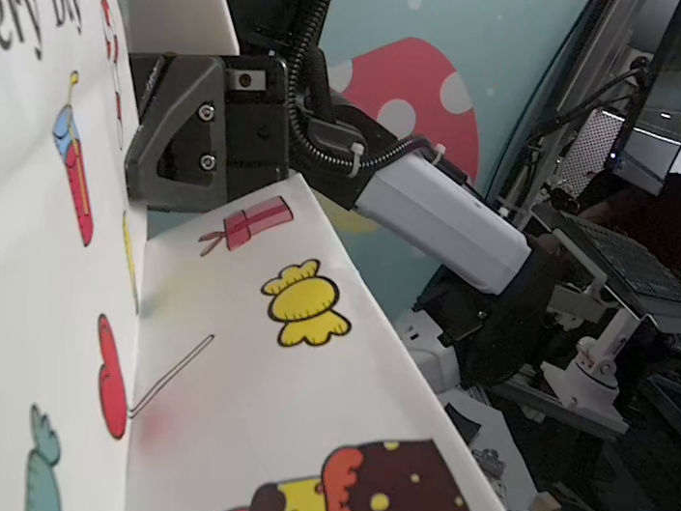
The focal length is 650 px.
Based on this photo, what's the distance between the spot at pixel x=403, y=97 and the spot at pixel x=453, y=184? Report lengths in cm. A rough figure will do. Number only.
29
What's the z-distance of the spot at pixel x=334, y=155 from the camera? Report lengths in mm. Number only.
405
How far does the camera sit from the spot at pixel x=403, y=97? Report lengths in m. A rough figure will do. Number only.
0.76
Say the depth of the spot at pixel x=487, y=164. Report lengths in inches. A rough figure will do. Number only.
32
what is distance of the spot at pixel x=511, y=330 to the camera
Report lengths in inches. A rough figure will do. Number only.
22
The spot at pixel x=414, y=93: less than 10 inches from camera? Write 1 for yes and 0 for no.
0
